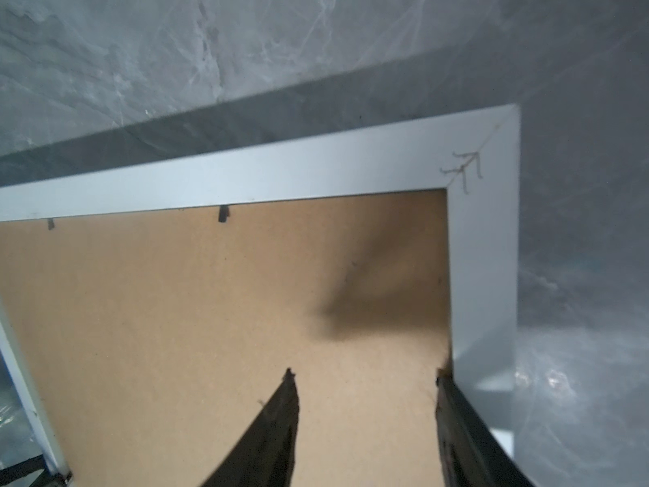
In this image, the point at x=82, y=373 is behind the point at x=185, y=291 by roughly 6.6 centimeters.
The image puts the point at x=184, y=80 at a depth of 13.9 centimeters.
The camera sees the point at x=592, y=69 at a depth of 6.9 centimeters.
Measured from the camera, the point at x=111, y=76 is 16.0 centimeters away.
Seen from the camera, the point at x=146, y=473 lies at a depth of 20.7 centimeters.
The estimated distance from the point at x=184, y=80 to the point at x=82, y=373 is 19.0 centimeters.
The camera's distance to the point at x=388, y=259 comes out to 9.1 centimeters.
